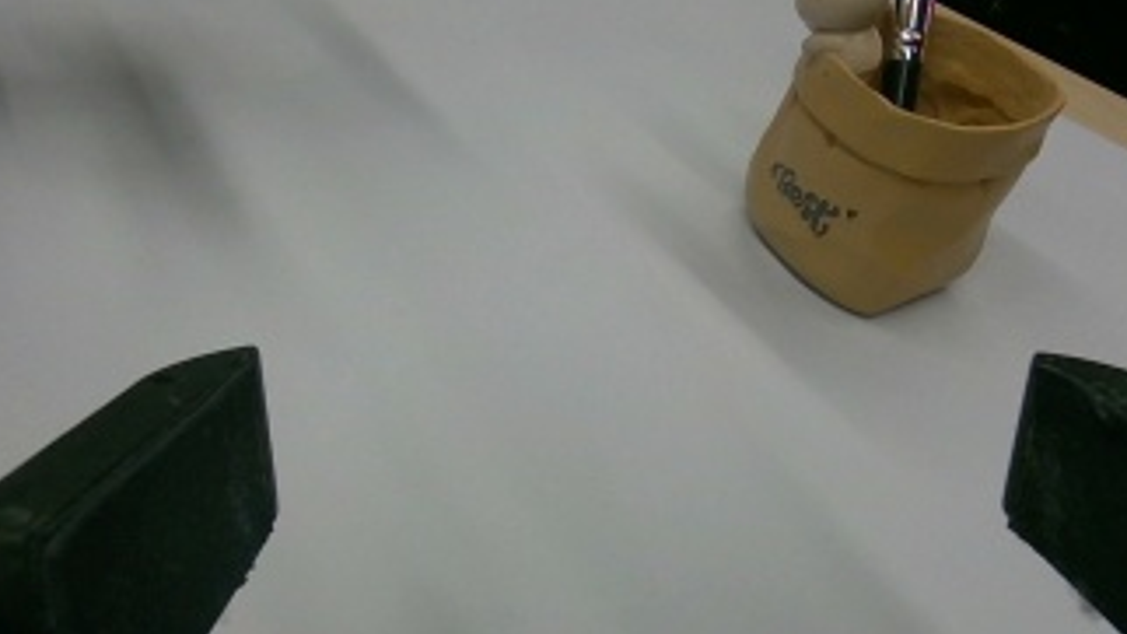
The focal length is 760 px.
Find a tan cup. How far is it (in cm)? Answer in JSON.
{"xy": [880, 180], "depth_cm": 22.7}
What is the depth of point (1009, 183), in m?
0.23
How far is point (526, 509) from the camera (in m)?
0.20
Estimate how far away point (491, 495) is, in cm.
20.6
